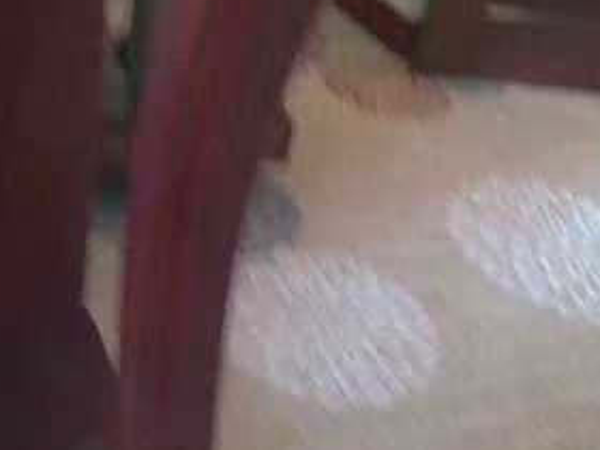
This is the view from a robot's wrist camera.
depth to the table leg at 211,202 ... 19.1 inches
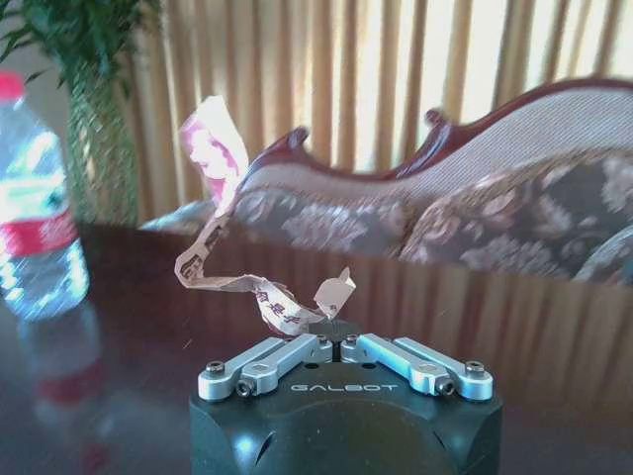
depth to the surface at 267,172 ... 67.6 inches
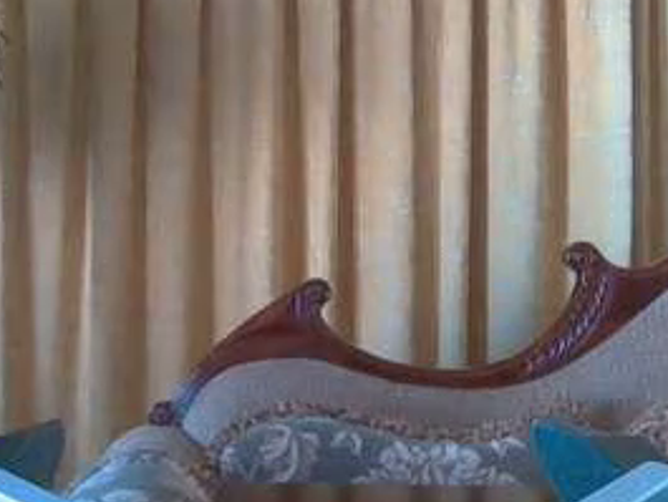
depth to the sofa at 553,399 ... 79.2 inches
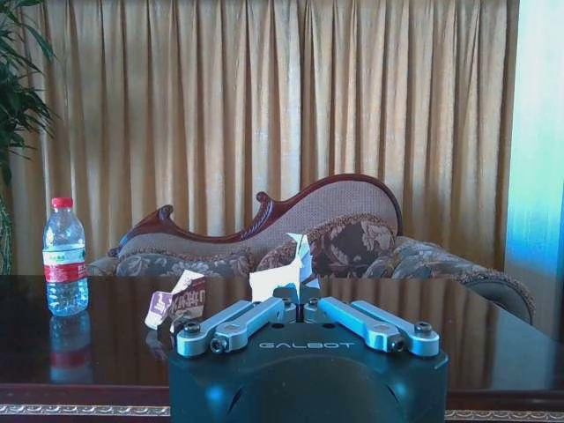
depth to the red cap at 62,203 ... 23.1 inches
